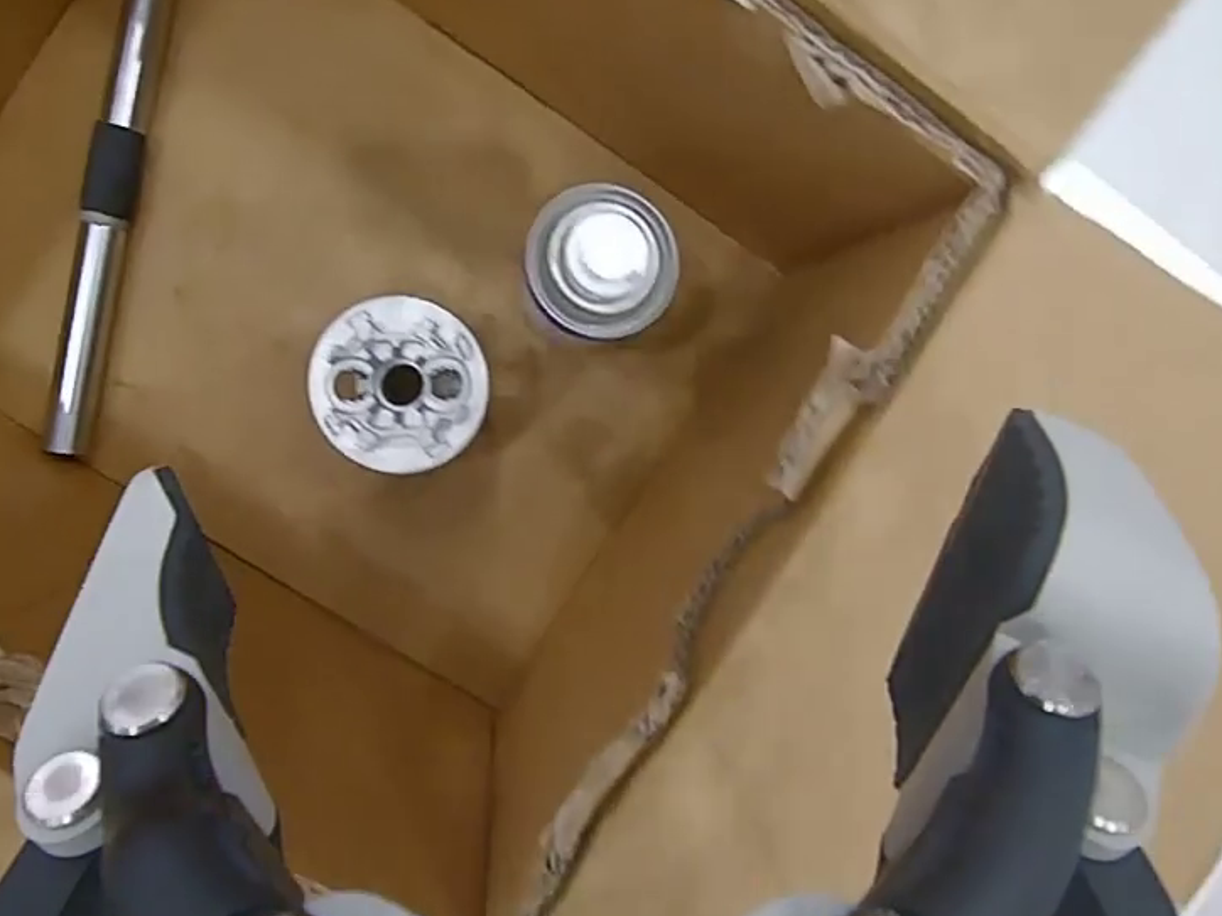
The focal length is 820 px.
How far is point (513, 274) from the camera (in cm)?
33.4
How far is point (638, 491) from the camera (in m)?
0.345
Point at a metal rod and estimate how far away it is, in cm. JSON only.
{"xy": [113, 176], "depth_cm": 30.0}
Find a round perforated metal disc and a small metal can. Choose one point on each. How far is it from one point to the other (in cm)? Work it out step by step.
Round perforated metal disc: pixel (395, 385), depth ≈ 28.3 cm
Small metal can: pixel (598, 262), depth ≈ 28.3 cm
Difference in the image plane ≈ 8.1 cm
Depth difference = 28.3 − 28.3 = 0.0 cm
Straight-line distance = √(difference in the image plane² + depth difference²) = √(8.1² + 0.0²) = 8.1 cm
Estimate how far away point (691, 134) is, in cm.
27.3
